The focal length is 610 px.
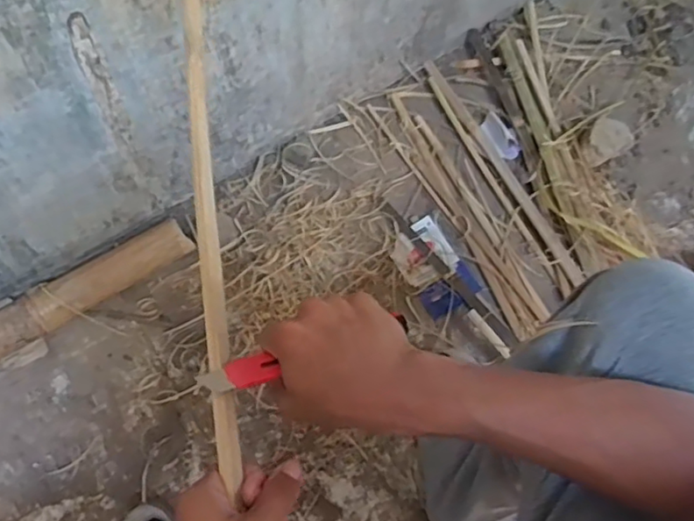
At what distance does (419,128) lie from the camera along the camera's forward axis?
3.469ft

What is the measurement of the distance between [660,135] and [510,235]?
333mm

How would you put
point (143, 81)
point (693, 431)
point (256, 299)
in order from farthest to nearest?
point (256, 299)
point (143, 81)
point (693, 431)

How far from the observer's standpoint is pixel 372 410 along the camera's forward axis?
39.9 centimetres

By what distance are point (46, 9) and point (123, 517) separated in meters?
0.617

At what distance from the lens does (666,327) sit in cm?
42.4

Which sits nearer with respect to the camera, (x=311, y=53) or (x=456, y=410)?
(x=456, y=410)

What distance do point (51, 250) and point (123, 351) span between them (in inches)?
7.37

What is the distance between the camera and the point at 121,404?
0.846m

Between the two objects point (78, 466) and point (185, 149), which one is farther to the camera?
point (185, 149)

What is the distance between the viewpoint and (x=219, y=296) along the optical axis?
43.3 centimetres

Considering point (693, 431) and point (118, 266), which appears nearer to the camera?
point (693, 431)

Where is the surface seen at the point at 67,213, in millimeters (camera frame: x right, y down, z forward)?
(-400, -67, 857)

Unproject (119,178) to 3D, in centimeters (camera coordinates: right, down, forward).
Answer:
(-32.8, -11.8, 86.3)

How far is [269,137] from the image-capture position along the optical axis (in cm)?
100.4

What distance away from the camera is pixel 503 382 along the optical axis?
39.0cm

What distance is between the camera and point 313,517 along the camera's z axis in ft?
2.613

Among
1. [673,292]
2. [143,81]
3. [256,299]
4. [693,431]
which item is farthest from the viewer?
[256,299]

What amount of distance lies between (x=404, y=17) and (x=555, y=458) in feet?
2.623

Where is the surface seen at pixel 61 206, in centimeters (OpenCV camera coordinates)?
(-40.0, -7.5, 83.8)

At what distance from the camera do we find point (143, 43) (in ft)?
2.339

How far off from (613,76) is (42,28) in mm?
953

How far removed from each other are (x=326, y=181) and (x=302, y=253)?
0.144m
